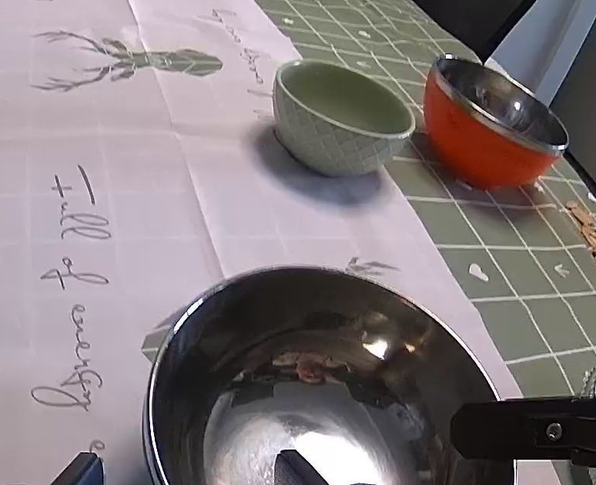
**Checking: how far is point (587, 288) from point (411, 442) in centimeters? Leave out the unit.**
28

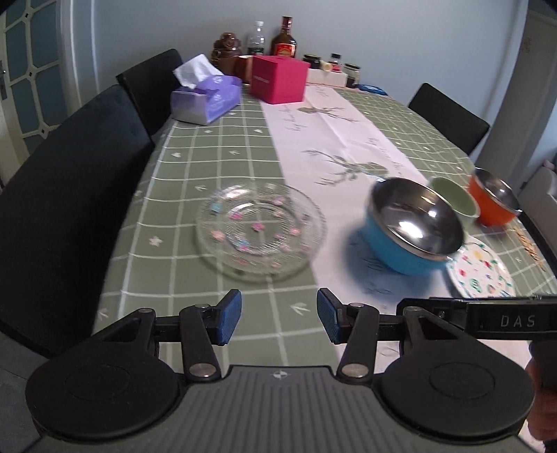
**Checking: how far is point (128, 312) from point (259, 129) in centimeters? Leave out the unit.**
42

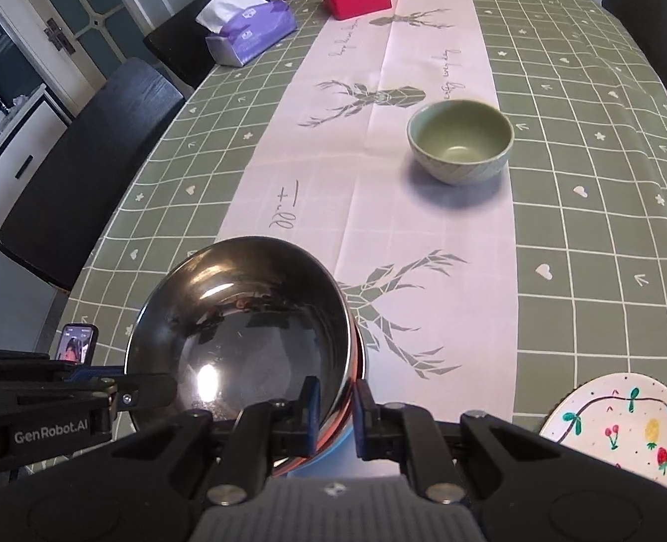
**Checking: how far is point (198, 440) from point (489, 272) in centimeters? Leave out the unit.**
27

